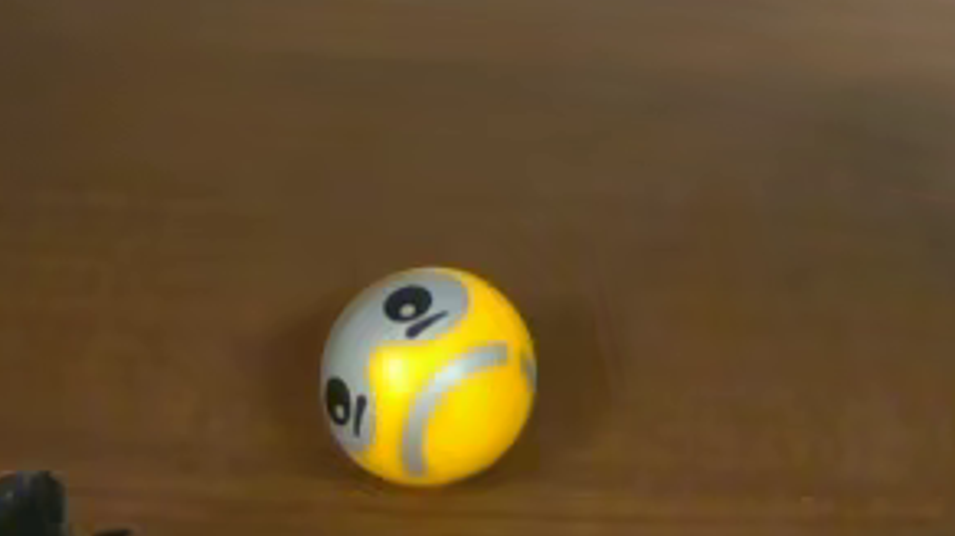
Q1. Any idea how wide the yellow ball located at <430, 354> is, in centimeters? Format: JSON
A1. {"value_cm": 5.6}

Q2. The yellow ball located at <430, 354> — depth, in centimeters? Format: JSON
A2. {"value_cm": 26.8}

